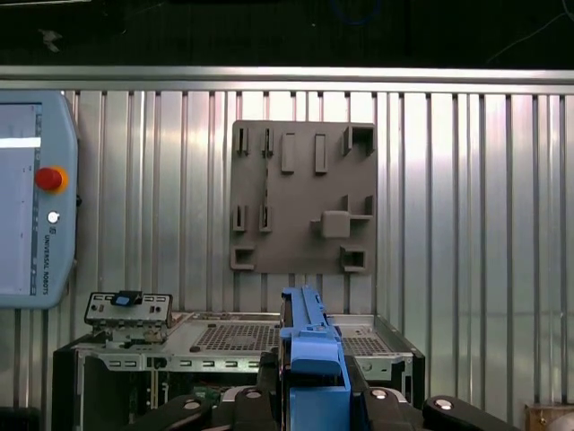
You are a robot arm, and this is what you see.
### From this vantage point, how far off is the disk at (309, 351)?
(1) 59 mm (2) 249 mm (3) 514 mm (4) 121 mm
(4) 121 mm

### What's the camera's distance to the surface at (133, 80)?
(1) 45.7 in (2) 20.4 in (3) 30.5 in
(2) 20.4 in

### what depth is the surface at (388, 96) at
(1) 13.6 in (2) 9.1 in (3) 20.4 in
(3) 20.4 in

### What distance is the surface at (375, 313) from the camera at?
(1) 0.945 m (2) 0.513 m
(2) 0.513 m

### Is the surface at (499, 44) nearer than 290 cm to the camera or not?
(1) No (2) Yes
(2) Yes

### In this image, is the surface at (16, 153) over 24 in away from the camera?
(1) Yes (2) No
(2) No

